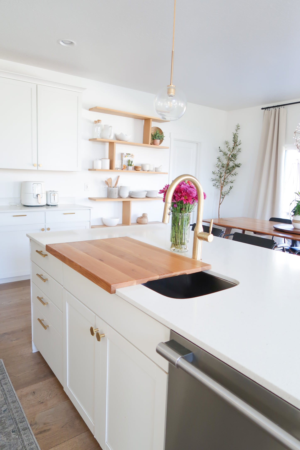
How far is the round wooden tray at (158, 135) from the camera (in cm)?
477.7
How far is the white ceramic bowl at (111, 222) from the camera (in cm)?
425.0
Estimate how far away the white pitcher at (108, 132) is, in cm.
407.4
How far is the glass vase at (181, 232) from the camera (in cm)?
160.4
